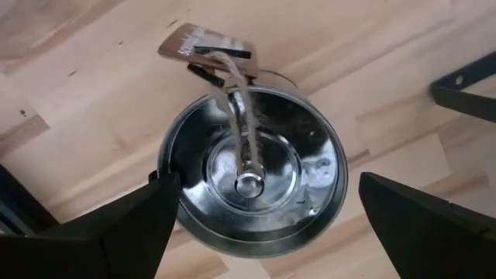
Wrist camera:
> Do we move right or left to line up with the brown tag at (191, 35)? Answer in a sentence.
For alignment with the brown tag at (191, 35), the direction of travel is left.
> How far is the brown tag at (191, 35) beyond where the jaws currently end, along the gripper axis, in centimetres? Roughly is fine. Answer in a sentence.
Along where the gripper points, the separation between its tips and the brown tag at (191, 35) is 2 centimetres.
